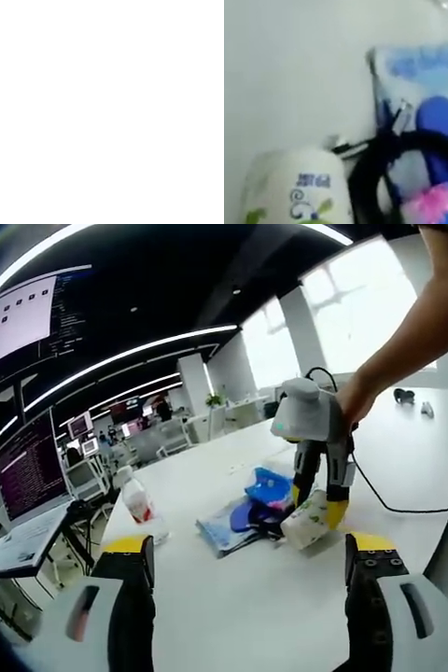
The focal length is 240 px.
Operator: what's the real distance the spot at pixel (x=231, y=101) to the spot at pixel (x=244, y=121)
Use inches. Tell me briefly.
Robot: Estimated: 0.9 inches.
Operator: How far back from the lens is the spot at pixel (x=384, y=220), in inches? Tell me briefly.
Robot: I'd estimate 5.5 inches.
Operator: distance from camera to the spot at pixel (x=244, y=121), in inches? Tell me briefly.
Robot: The spot at pixel (x=244, y=121) sits about 6.8 inches away.
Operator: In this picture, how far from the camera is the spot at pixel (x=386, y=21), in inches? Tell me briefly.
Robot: 9.6 inches or so.
